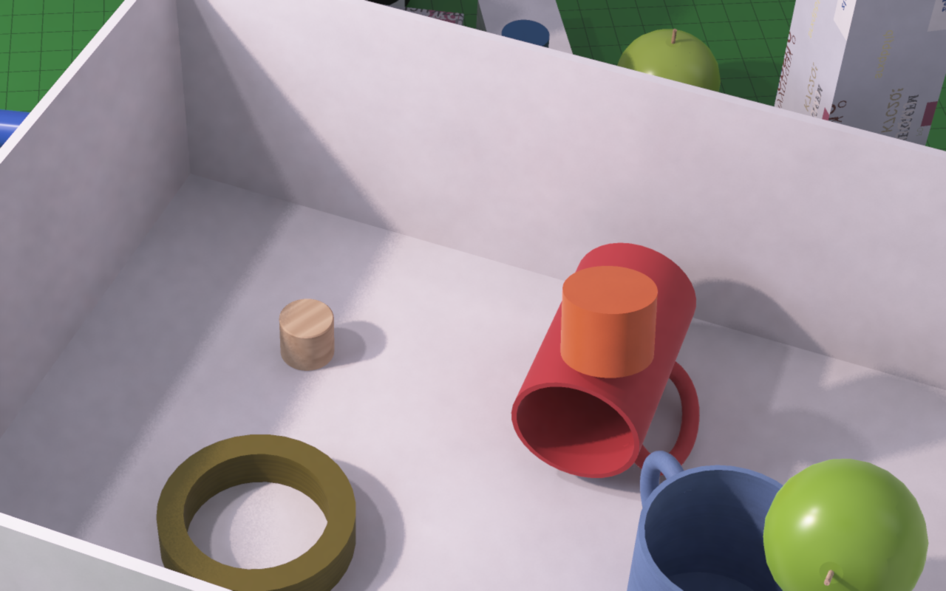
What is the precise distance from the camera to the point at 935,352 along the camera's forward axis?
1.084 meters

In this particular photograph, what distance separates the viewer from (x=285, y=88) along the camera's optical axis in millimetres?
1123

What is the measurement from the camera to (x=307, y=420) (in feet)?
3.487

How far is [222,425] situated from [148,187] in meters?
0.174

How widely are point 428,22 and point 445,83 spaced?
41 millimetres

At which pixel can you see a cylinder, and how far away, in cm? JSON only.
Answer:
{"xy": [608, 321], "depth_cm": 94.9}

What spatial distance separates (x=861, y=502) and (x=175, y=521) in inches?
14.11

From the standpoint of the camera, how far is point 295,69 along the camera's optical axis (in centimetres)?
111.0

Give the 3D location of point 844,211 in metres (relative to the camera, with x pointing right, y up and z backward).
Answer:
(0.204, 0.046, -1.037)

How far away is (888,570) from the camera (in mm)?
831

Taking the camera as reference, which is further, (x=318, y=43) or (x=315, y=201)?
(x=315, y=201)

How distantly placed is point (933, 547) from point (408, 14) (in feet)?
1.348

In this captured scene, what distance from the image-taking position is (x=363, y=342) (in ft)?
3.632

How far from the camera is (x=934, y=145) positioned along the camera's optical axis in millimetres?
1259

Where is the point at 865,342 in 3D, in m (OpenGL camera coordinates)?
(0.229, -0.027, -1.097)

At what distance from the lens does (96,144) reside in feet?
3.467

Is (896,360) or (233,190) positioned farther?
(233,190)
